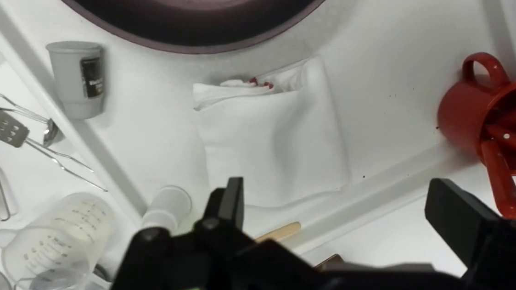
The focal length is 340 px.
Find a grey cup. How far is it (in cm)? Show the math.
Pixel: (76, 79)
Edge pixels: (74, 41), (74, 118)
Span in pixels = 118 − 41 = 77 px
Real span ≈ 7.4 cm
Depth = focal length × real span ÷ span in pixels = 340 × 7.4 ÷ 77 = 32.7 cm
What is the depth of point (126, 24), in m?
0.30
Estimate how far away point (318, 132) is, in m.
0.36
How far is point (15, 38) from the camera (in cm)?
32.2
